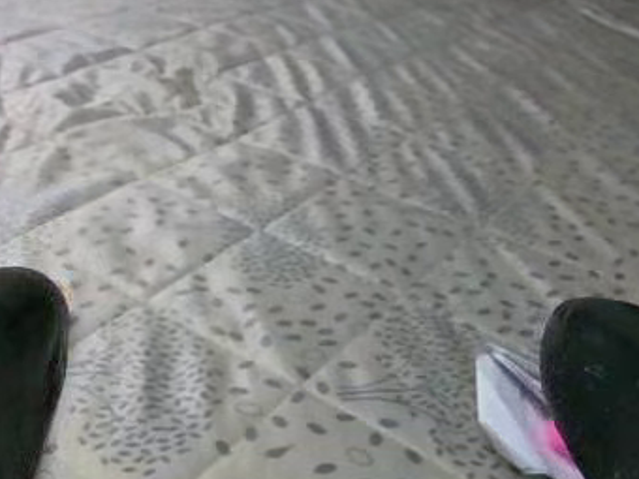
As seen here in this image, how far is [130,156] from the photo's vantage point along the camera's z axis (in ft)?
1.736

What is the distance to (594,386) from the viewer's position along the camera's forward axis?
92 mm

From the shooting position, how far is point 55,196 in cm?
47.3

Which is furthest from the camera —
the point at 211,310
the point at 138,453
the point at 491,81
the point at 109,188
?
the point at 491,81

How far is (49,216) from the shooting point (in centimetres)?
45.1

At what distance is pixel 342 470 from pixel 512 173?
0.320 metres

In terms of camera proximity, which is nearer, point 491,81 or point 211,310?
point 211,310

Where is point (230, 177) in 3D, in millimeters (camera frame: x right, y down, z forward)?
(-62, -42, 516)

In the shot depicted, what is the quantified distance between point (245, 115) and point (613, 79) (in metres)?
0.394

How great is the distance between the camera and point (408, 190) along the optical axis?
527 mm

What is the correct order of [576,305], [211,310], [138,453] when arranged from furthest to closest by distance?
[211,310]
[138,453]
[576,305]

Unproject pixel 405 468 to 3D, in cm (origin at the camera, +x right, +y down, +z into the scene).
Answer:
(3.5, 9.6, 31.9)

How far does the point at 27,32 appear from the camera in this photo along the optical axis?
0.725m

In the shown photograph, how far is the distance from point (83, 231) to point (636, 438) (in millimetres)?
399

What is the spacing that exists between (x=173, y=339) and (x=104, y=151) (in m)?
0.214

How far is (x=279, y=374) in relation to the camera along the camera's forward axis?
356mm

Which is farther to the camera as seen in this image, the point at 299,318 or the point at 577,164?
the point at 577,164

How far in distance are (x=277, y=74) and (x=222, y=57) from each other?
62mm

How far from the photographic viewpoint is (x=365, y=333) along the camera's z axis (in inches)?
15.32

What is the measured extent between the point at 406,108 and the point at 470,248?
219 millimetres

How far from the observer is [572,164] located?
596 millimetres

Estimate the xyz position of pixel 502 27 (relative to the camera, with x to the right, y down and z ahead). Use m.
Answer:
(0.208, -0.244, 0.905)

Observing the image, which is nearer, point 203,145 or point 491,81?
point 203,145
